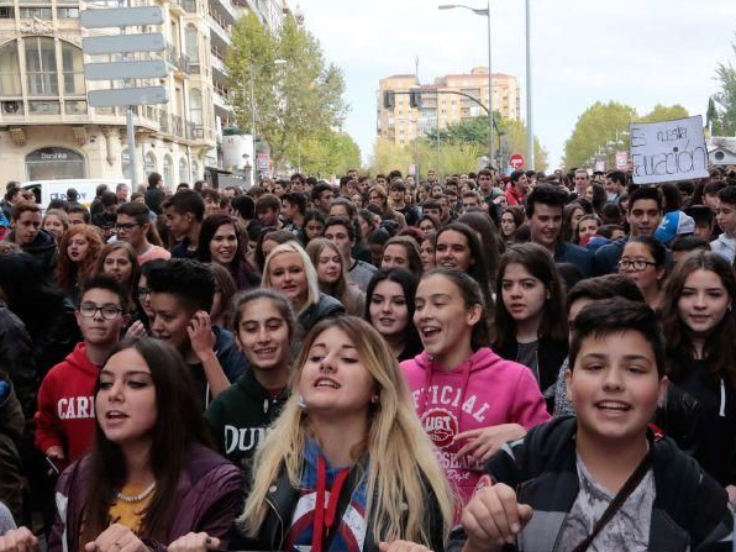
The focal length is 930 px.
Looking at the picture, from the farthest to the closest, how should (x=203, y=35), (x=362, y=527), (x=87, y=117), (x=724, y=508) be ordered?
(x=203, y=35) → (x=87, y=117) → (x=362, y=527) → (x=724, y=508)

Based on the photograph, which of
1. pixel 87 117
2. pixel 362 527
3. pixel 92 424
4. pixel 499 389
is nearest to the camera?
pixel 362 527

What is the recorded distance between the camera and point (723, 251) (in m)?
7.74

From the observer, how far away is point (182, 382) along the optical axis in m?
3.22

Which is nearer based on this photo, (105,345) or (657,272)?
(105,345)

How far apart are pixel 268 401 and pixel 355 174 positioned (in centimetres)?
1638

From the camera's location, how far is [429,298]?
13.2ft

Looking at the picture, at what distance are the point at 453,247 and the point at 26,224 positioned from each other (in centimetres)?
380

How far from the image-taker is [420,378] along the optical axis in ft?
12.7

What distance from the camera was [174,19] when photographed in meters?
51.5

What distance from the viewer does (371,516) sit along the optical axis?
8.90 feet

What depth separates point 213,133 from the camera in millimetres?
59705

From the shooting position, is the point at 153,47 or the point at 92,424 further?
the point at 153,47

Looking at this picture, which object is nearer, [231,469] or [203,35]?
[231,469]

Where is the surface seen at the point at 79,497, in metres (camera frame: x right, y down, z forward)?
(-0.95, 0.73, 3.06)

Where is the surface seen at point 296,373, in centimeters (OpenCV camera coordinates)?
(-25, 34, 322)

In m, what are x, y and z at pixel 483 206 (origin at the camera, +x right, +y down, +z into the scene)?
(1.66, -0.99, 13.33)

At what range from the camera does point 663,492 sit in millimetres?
2224

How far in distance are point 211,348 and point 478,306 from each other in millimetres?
1385

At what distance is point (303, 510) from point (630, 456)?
1007 millimetres

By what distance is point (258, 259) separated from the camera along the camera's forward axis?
810 cm

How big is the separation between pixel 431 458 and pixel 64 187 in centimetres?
1960

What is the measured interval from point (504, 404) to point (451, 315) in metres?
0.51
